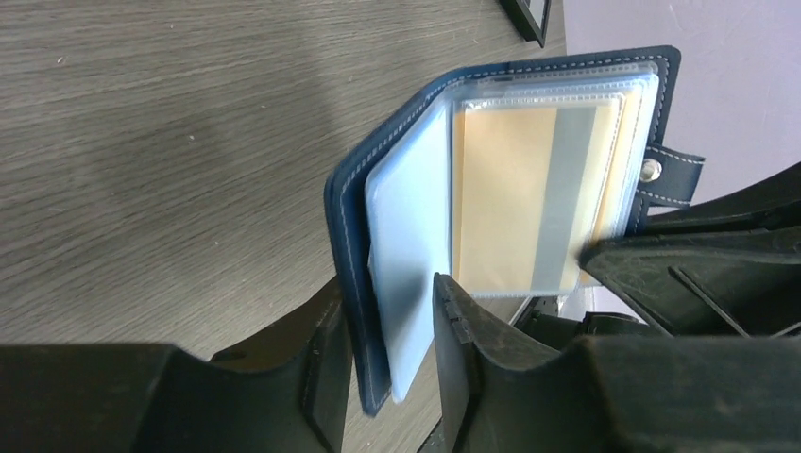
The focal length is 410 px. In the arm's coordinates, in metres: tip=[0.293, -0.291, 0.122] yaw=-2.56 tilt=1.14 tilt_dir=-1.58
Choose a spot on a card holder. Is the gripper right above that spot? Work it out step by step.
Card holder: at (376, 318)
Going straight down, the gripper lands at: (391, 277)
Offset right in the picture ≈ -0.026 m
Offset up in the picture ≈ -0.008 m
Picture right, in the arm's axes = (cos(yaw), sin(yaw)) = (cos(-2.56), sin(-2.56)) = (-0.836, -0.549)
Picture up, in the arm's axes = (-sin(yaw), cos(yaw)) = (0.549, -0.836)
Move = offset right * picture right + offset up * picture up = -0.026 * (-0.836, -0.549) + (-0.008) * (0.549, -0.836) = (0.017, 0.021) m
Target = tip + move = (0.293, -0.291) + (0.017, 0.021) = (0.310, -0.270) m
Length of the move = sqrt(0.017^2 + 0.021^2) = 0.027 m
Lined up (within 0.02 m)? 0.027 >= 0.02, so no
